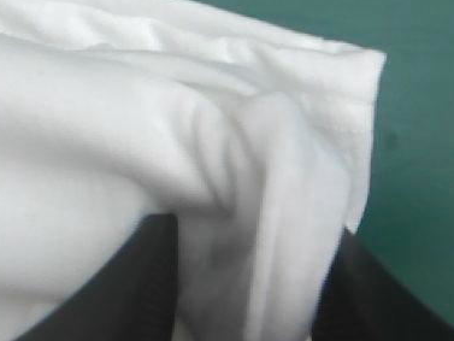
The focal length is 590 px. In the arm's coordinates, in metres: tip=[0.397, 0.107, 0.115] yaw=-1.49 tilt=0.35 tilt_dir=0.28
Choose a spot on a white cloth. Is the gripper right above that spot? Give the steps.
White cloth: pixel (40, 106)
Spot straight below the gripper: (243, 258)
Offset right in the picture ≈ -0.042 m
Offset up in the picture ≈ 0.030 m
Picture right, in the arm's axes = (cos(yaw), sin(yaw)) = (cos(-1.49), sin(-1.49)) = (0.081, -0.997)
Picture up, in the arm's axes = (-sin(yaw), cos(yaw)) = (0.997, 0.081)
Move = offset right · picture right + offset up · picture up = -0.042 · (0.081, -0.997) + 0.030 · (0.997, 0.081) = (0.027, 0.044) m
Goal = tip + move = (0.397, 0.107) + (0.027, 0.044) = (0.424, 0.151) m
Length of the move = √(0.027² + 0.044²) = 0.052 m
Lined up (within 0.02 m)? 0.052 ≥ 0.02, so no
